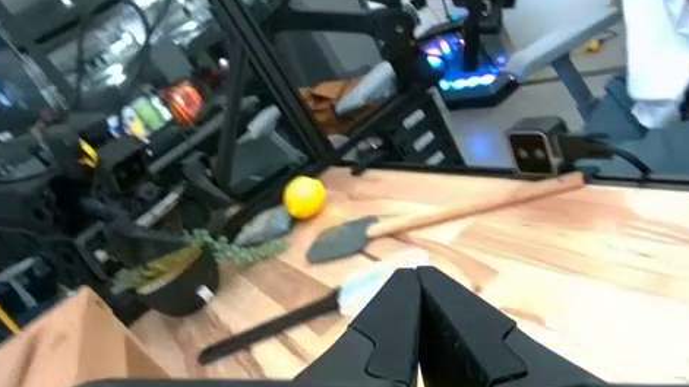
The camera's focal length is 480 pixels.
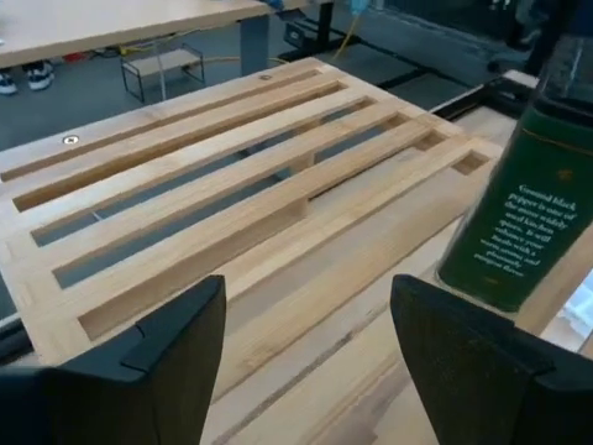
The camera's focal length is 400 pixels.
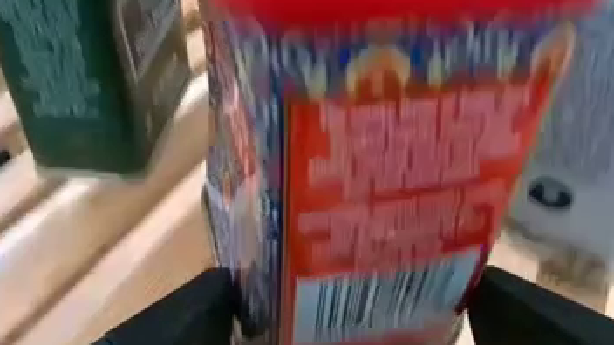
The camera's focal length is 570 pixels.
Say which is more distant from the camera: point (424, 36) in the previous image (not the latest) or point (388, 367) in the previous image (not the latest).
Looks like point (424, 36) in the previous image (not the latest).

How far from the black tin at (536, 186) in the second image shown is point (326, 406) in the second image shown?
Around 9.3 cm, point to point.

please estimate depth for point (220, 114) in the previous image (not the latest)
That's 24.7 cm.

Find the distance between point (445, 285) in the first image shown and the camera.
9.2 cm or so.

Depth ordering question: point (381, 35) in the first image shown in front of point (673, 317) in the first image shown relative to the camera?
nope

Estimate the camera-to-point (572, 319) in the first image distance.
About 27.5 cm.

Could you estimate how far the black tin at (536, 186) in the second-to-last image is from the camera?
I'd say 12.4 cm.

